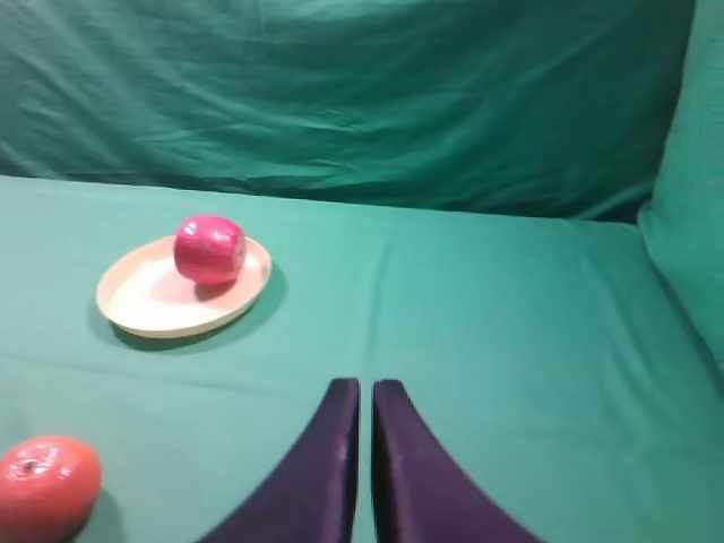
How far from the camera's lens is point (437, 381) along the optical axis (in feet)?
1.657

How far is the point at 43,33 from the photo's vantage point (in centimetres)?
79.2

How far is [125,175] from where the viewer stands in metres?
0.892

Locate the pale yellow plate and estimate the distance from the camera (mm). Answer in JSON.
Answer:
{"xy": [143, 301], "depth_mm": 613}

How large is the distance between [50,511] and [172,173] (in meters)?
0.584

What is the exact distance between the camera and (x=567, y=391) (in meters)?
0.489

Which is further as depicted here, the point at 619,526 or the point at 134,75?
the point at 134,75

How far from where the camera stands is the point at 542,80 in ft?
2.199

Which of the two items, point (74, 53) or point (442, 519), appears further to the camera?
point (74, 53)

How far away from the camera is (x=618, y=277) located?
2.025 ft

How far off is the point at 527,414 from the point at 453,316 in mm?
137

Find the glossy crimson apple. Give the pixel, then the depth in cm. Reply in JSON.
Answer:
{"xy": [209, 249], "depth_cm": 57.5}

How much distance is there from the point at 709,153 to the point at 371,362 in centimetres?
37.9

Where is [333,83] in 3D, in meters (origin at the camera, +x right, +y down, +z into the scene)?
(-0.036, -0.235, 0.731)

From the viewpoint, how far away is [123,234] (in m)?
0.739

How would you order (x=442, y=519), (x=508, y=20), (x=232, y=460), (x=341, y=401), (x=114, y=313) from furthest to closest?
(x=508, y=20)
(x=114, y=313)
(x=232, y=460)
(x=341, y=401)
(x=442, y=519)

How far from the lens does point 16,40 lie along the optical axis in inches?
31.81

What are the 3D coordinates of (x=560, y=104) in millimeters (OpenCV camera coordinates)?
(242, -191, 680)

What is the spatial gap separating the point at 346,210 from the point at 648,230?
0.374 m

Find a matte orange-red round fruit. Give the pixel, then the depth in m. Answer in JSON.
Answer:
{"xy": [45, 481], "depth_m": 0.378}
